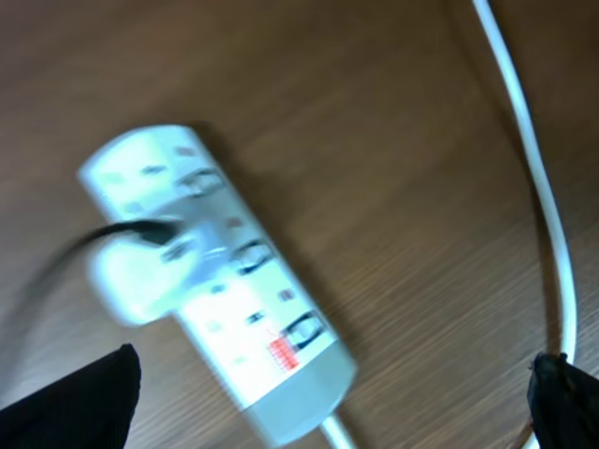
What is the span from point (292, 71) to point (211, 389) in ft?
0.717

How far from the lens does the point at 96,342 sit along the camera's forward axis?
0.273m

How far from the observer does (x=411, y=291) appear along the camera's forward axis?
260 mm

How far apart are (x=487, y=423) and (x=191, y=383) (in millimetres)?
191

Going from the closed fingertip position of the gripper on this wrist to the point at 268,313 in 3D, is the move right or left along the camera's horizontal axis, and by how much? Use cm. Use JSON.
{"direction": "left", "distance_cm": 2.6}

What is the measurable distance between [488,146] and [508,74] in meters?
0.053

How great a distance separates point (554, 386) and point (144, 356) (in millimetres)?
249

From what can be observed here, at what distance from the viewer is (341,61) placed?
280mm

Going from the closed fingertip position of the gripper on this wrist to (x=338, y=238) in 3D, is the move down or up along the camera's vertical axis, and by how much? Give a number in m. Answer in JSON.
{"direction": "up", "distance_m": 0.025}

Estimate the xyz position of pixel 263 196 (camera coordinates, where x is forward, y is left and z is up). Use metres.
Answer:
(0.274, 0.023, 0.019)

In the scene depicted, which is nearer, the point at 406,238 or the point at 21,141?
the point at 406,238

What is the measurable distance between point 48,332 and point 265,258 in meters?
0.153

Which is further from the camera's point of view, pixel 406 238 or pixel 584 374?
pixel 406 238

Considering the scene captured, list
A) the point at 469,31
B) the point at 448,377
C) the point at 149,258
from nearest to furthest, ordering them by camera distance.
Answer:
the point at 149,258
the point at 448,377
the point at 469,31

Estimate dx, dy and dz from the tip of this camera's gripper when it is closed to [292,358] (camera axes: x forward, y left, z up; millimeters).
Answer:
(145, 12, -44)

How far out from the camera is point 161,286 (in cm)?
21.7

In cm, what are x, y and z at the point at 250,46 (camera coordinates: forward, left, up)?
(28.6, 3.4, 12.4)

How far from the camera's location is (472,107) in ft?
0.883

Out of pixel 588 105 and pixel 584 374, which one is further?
pixel 588 105

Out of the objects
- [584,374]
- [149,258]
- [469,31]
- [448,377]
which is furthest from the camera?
[469,31]

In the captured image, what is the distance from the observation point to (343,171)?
0.272 meters

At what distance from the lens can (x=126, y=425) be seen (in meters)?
0.094

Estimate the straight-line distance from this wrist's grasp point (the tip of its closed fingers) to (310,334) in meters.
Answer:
0.152

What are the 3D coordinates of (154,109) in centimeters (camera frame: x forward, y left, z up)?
(28.6, 9.9, 7.9)

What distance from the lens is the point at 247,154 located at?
27.8 cm

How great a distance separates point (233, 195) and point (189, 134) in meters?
0.050

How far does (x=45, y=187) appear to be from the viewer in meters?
0.287
